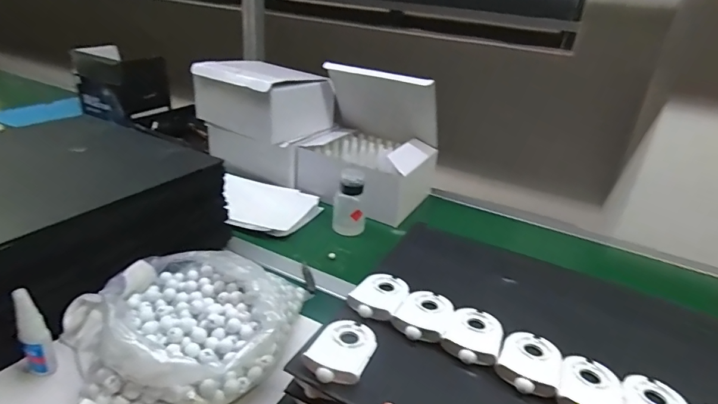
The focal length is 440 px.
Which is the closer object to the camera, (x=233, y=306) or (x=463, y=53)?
(x=233, y=306)

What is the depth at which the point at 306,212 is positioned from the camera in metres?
0.866

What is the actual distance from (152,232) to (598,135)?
5.294ft

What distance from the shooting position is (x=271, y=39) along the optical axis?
170.8cm

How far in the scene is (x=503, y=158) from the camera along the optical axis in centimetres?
196.9

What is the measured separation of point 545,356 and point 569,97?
1.461 meters

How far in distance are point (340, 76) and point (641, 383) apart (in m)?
0.741

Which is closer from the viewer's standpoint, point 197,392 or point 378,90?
point 197,392

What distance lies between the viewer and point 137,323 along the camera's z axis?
0.487m

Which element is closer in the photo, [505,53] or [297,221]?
[297,221]

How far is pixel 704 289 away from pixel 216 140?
113.6 cm

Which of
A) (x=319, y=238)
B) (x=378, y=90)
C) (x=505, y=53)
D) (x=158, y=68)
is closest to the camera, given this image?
(x=319, y=238)

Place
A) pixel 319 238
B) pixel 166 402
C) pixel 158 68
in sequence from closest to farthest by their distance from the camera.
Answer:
pixel 166 402 → pixel 319 238 → pixel 158 68

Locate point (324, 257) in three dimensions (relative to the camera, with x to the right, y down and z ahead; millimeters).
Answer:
(-61, 97, 774)

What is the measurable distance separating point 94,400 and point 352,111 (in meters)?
0.750

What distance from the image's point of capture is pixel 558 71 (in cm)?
163.9

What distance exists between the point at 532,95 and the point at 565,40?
274 millimetres

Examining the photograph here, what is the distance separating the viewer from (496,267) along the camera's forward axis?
61.0cm

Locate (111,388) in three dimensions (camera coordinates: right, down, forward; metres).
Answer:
(-0.242, 0.183, 0.429)

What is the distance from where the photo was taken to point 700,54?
1.276 meters

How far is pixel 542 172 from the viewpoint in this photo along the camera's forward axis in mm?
1874

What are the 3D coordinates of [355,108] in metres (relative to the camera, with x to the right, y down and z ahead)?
(-0.009, -0.213, 0.999)

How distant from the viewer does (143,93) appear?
125.9 cm
